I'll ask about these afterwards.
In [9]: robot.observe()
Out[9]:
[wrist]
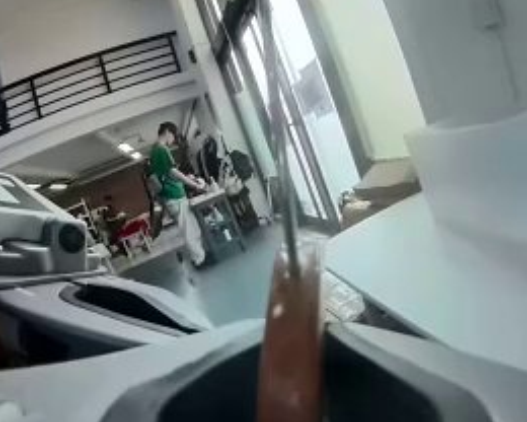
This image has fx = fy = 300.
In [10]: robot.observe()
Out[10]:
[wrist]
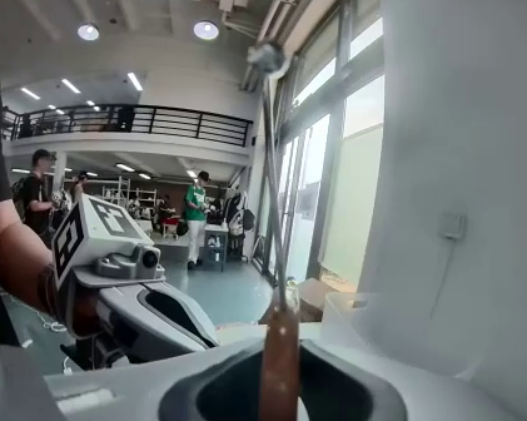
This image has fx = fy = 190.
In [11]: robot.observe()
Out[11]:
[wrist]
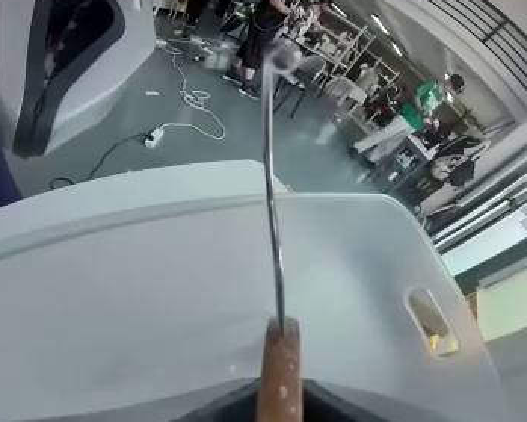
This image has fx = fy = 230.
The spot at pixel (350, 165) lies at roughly 295.6 cm from the camera.
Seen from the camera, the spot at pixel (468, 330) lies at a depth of 15.1 cm.
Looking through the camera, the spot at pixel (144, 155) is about 144.5 cm away.
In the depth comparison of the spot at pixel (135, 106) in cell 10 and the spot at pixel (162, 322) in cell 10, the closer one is the spot at pixel (162, 322) in cell 10.
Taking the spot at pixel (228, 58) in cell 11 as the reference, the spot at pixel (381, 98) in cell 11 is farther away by 138.8 cm.
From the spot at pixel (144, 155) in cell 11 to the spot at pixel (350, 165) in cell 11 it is 245.8 cm.
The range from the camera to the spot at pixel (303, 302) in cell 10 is 86.3 cm.
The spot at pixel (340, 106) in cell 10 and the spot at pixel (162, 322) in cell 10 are 227.1 cm apart.
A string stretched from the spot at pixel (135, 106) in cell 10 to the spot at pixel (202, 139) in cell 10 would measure 218.3 cm.
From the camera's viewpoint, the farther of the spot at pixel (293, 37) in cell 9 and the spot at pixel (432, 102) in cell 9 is the spot at pixel (293, 37) in cell 9.
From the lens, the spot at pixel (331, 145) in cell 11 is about 299.7 cm away.
